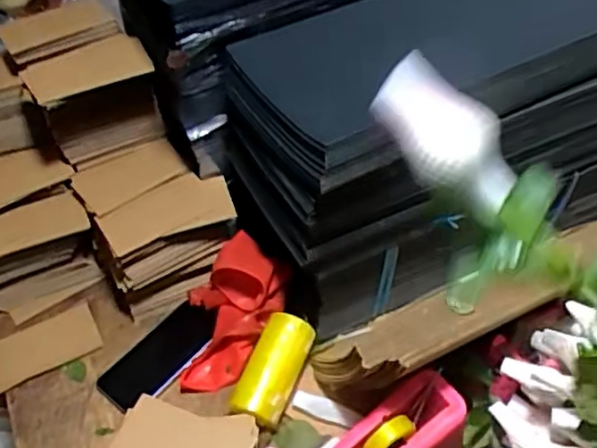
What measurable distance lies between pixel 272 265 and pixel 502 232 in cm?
49.7

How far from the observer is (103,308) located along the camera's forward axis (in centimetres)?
89.1

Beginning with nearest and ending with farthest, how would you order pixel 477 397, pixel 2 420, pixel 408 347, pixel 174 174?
pixel 408 347
pixel 477 397
pixel 174 174
pixel 2 420

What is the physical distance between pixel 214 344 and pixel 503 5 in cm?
56.0

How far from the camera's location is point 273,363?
0.733m

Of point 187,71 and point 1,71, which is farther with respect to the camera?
point 1,71

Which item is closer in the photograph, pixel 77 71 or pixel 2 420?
pixel 77 71

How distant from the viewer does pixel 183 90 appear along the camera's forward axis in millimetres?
751

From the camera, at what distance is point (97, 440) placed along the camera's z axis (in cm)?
74.5

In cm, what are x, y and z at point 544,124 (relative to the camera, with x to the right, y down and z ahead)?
(27.2, -11.0, 70.2)

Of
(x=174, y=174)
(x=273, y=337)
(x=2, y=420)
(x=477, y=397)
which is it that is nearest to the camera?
(x=477, y=397)

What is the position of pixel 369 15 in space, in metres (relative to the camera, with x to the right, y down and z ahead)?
(0.085, -0.247, 0.754)

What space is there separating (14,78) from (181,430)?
21.12 inches

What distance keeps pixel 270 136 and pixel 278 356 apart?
255 mm

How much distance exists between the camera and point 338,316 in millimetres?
791

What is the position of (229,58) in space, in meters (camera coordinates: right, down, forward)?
(-0.077, -0.186, 0.716)

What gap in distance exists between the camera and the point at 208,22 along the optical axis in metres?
0.680

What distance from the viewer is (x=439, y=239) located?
75.3 cm

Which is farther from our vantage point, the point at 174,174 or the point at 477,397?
the point at 174,174

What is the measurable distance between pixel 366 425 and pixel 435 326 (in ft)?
0.429

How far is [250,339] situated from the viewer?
78.6cm

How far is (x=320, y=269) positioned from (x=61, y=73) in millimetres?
400

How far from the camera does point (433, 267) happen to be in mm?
793
